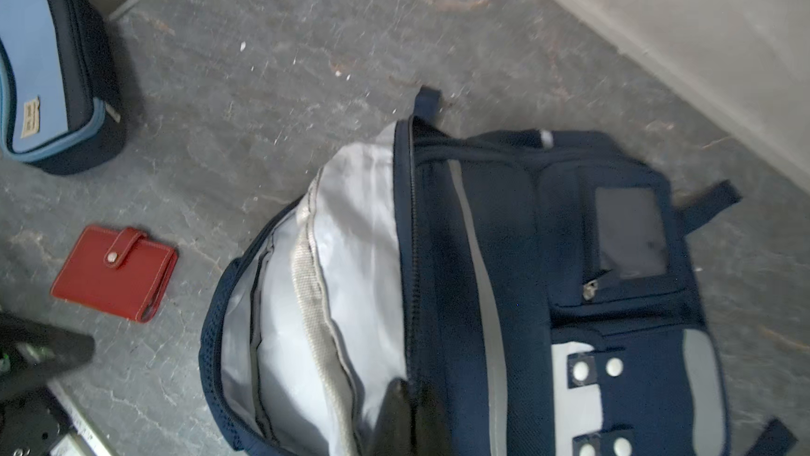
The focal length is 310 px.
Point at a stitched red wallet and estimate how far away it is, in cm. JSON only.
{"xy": [113, 275], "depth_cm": 33.3}
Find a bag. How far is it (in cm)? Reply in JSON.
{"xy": [537, 224], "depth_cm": 29.0}
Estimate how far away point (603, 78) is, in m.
0.396
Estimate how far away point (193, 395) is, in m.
0.323
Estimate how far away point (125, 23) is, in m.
0.411
